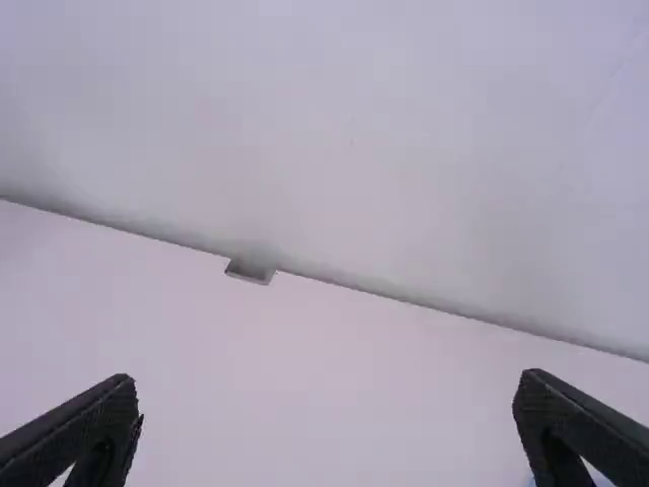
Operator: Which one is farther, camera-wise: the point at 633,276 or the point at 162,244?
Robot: The point at 162,244.
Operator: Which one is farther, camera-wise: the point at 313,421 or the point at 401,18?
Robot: The point at 313,421.
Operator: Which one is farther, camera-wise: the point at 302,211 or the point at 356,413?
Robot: The point at 302,211.
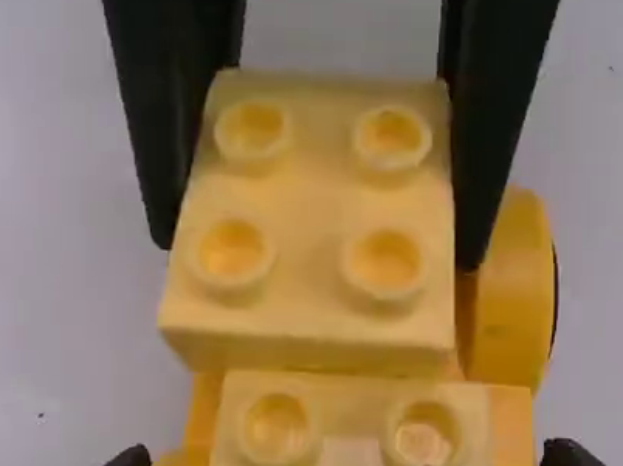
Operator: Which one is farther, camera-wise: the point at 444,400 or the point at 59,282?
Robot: The point at 59,282.
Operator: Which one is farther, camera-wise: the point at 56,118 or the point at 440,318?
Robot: The point at 56,118.
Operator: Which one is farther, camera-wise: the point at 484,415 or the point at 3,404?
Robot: The point at 3,404.
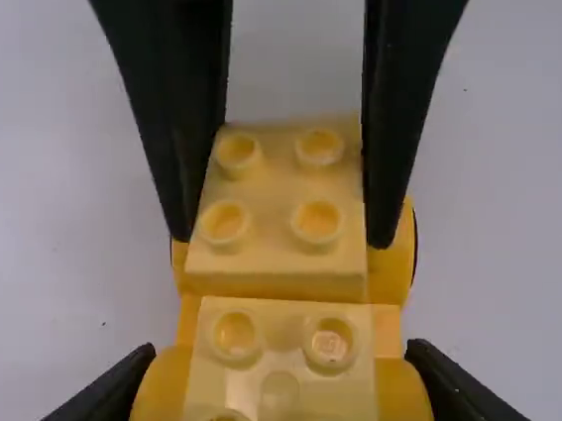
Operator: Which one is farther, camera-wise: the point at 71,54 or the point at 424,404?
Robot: The point at 71,54.
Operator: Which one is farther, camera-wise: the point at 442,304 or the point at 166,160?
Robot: The point at 442,304.
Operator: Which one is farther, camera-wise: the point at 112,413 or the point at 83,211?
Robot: The point at 83,211.
